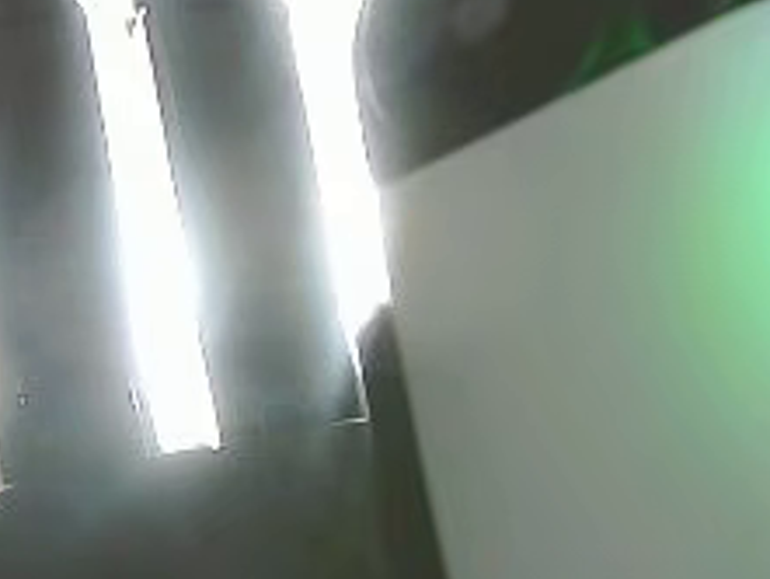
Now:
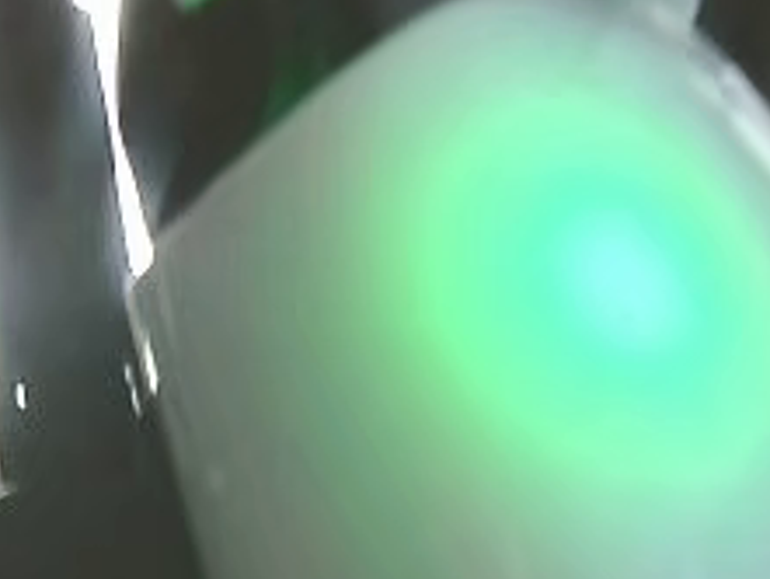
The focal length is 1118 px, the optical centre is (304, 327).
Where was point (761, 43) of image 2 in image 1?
out of view
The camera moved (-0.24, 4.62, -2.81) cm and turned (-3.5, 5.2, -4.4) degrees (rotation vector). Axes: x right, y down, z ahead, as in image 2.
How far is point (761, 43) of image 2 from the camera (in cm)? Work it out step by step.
Same point in image 1: out of view, so can't triangulate
Depth by eye ≈ 77.6 cm
